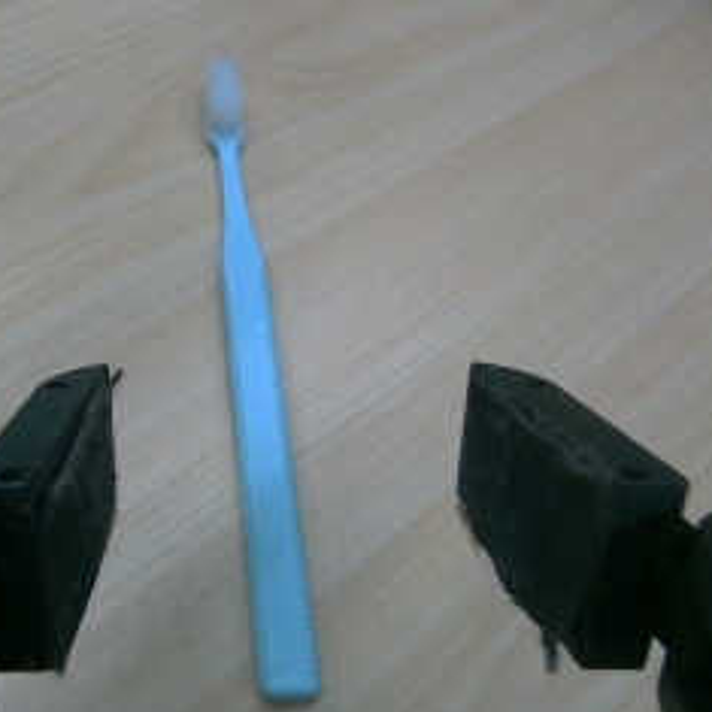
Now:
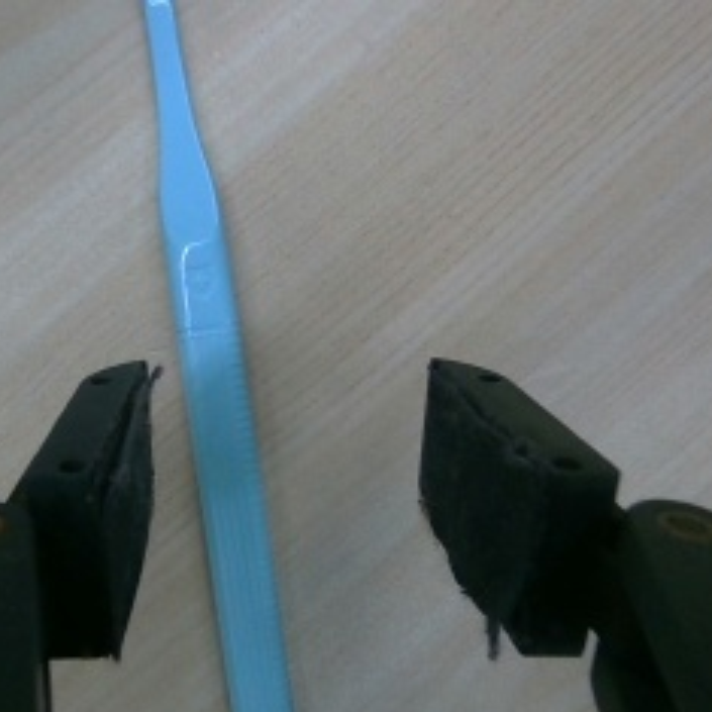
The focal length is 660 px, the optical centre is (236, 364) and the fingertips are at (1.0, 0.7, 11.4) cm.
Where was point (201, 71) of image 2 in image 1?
[255, 197]
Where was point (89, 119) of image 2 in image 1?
[175, 220]
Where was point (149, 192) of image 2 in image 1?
[213, 262]
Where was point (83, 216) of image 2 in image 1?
[166, 272]
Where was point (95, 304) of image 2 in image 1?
[164, 325]
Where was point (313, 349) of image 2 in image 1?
[333, 367]
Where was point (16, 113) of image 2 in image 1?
[126, 215]
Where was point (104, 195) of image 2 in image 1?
[179, 263]
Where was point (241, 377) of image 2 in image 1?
[273, 373]
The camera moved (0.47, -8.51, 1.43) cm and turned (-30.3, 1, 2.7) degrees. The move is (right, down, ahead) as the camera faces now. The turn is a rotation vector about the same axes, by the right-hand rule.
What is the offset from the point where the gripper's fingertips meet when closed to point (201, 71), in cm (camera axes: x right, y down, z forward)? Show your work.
In image 1: (255, 197)
Lens distortion: small
Corrected for the turn = (255, 197) rotated by (30.3, -1, -2.7) degrees = (227, -285)
Disparity in y = -285 − 71 = -356 px
Pixels from centre = -285 − 364 = -649 px
Depth = (focal length × move down − pixels from centre × move ahead) ÷ disparity = (660 × (-8.51) − (-649) × 1.43) ÷ (-356) = (-5616.6 − (-928.07)) ÷ (-356) = -4688.53 ÷ (-356) = 13.2 cm
Right of the camera = (x − centre x) × depth ÷ focal length = (201 − 236) × 13.2 ÷ 660 = -0.7 cm
Down from the camera = (y − centre y) × depth ÷ focal length = (71 − 364) × 13.2 ÷ 660 = -5.9 cm
From the fingertips = (right, down, depth) − fingertips = (-0.7, -5.9, 13.2) − (1.0, 0.7, 11.4) = (-1.7, -6.6, 1.8) cm
Would the fingertips close on that exact spot? no
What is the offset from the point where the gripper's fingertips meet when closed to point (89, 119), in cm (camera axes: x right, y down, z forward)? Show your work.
In image 1: (175, 220)
Lens distortion: small
Corrected for the turn = (175, 220) rotated by (30.3, -1, -2.7) degrees = (122, -239)
Disparity in y = -239 − 119 = -358 px
Pixels from centre = -239 − 364 = -603 px
Depth = (focal length × move down − pixels from centre × move ahead) ÷ disparity = (660 × (-8.51) − (-603) × 1.43) ÷ (-358) = (-5616.6 − (-862.29)) ÷ (-358) = -4754.31 ÷ (-358) = 13.3 cm
Right of the camera = (x − centre x) × depth ÷ focal length = (89 − 236) × 13.3 ÷ 660 = -3.0 cm
Down from the camera = (y − centre y) × depth ÷ focal length = (119 − 364) × 13.3 ÷ 660 = -4.9 cm
From the fingertips = (right, down, depth) − fingertips = (-3.0, -4.9, 13.3) − (1.0, 0.7, 11.4) = (-4.0, -5.6, 1.9) cm
Would the fingertips close on that exact spot? no
